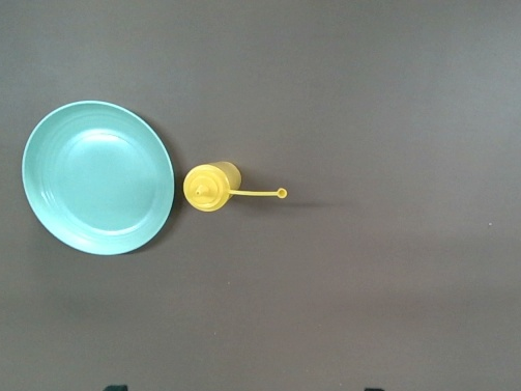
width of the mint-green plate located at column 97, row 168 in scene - 199 mm
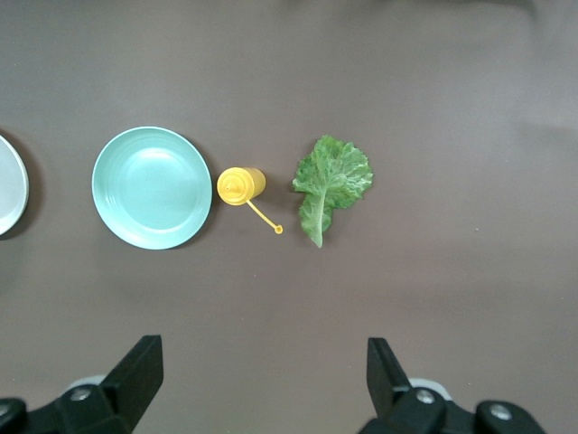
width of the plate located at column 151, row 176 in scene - 196 mm
